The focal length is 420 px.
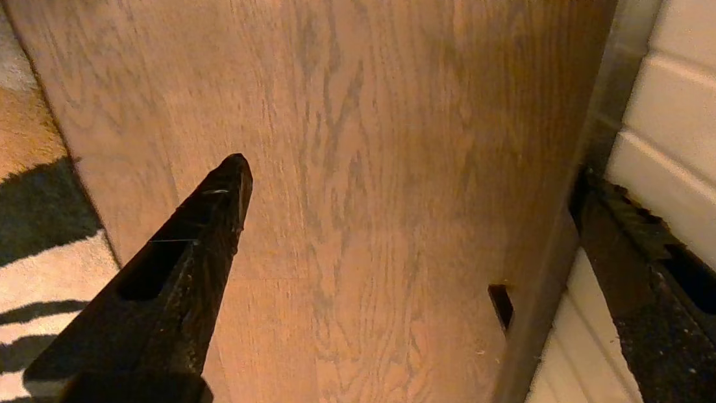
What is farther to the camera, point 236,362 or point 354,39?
point 236,362

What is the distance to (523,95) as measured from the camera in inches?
14.83

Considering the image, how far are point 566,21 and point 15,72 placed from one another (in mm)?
459

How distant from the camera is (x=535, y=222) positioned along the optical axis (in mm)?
456

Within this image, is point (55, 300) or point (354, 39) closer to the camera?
point (354, 39)

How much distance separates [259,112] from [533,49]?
247 millimetres

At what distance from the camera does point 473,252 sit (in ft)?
1.56

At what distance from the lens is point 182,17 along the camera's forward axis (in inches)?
13.35

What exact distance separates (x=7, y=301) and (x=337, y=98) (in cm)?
44.4

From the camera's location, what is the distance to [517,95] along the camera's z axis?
377mm

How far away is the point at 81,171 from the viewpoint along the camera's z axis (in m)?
0.41

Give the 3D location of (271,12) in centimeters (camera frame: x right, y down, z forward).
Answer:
(-6.9, -15.1, 33.9)

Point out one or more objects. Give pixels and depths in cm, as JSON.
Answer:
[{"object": "striped rug", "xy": [14, 277], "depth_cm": 46.8}]

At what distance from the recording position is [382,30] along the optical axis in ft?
1.14

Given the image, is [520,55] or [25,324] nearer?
[520,55]

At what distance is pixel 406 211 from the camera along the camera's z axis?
1.459 feet

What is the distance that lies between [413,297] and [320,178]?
199 millimetres

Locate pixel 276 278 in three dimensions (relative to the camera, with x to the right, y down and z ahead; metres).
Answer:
(-0.094, 0.089, 0.488)
